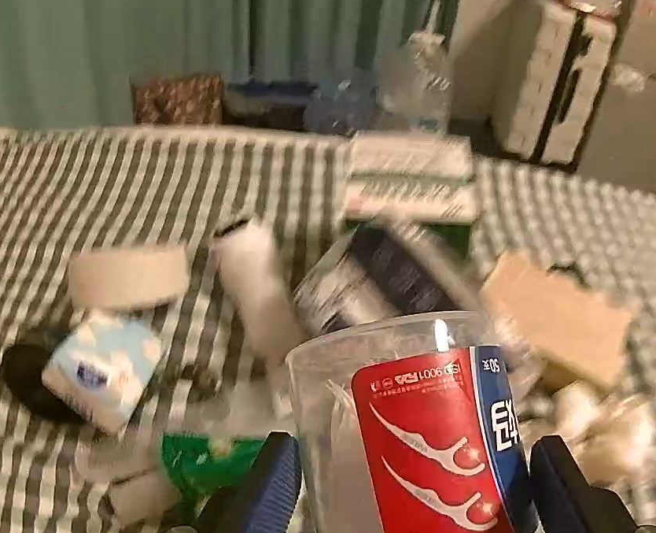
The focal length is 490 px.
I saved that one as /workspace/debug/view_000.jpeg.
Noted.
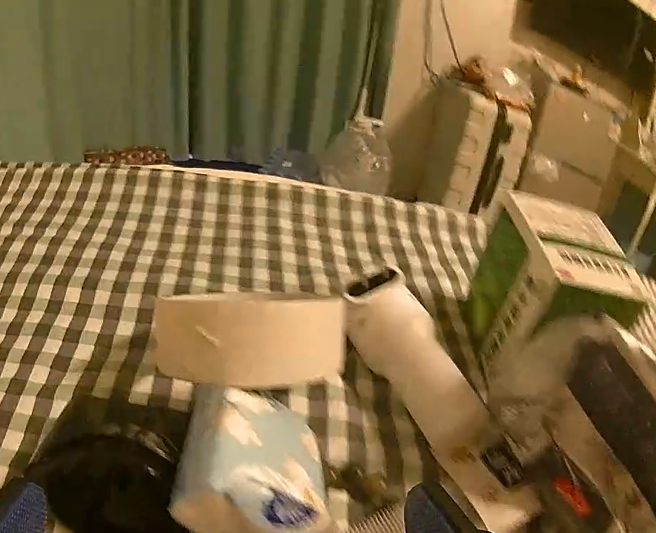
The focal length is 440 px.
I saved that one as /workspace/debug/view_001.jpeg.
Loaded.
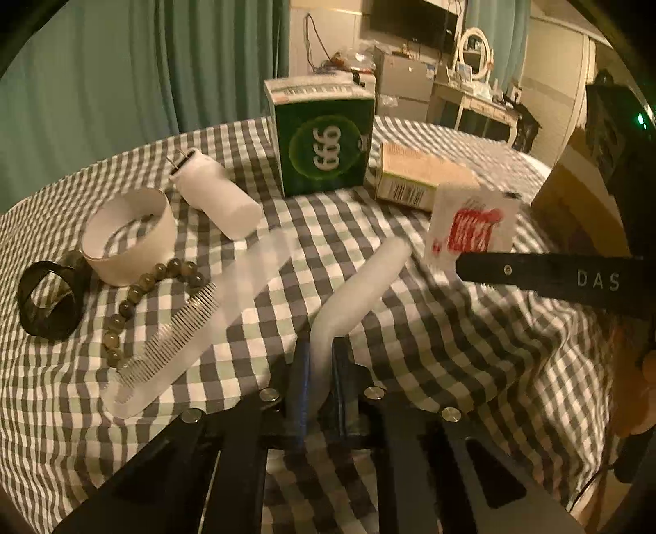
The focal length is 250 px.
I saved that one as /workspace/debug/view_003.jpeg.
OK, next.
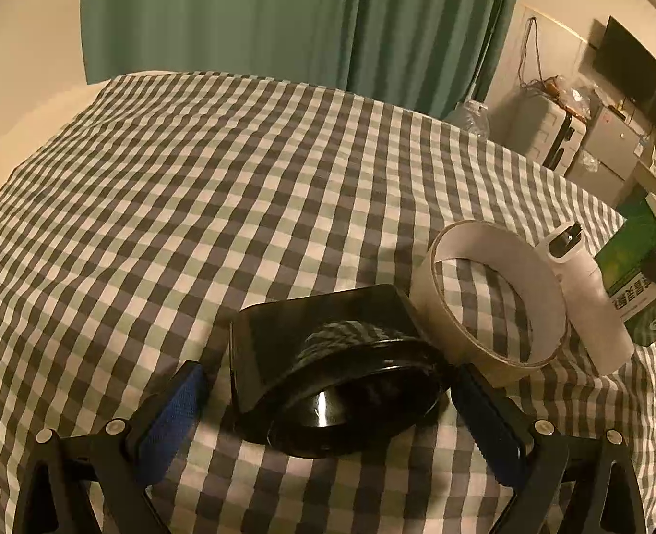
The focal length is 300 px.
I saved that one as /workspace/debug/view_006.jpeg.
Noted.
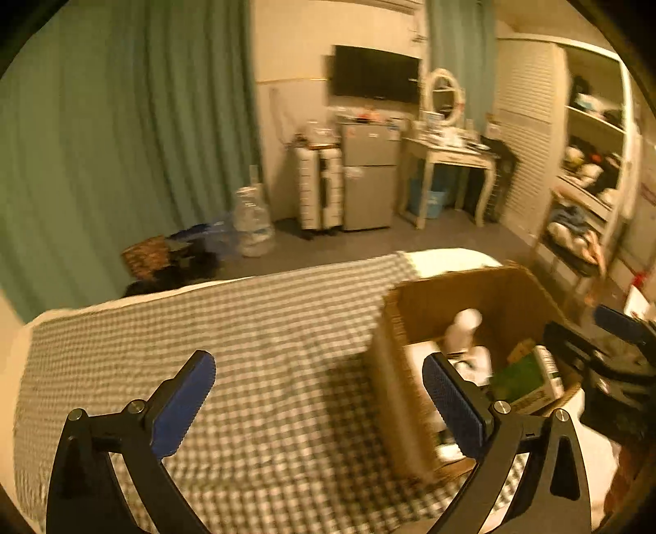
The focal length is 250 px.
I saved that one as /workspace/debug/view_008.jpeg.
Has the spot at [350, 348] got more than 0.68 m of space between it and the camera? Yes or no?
No.
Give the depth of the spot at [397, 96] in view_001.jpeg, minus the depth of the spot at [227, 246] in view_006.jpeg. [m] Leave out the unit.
1.627
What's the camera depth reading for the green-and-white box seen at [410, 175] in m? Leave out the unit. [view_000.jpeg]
0.263
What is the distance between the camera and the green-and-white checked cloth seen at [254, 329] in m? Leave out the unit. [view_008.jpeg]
0.428
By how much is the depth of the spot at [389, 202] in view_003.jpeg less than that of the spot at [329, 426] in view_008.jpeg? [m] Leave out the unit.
0.095
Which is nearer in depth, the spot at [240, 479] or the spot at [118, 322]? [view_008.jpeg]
spot at [240, 479]
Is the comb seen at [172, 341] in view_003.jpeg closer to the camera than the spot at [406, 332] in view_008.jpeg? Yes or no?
Yes.
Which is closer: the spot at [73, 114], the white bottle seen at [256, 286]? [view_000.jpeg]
white bottle seen at [256, 286]
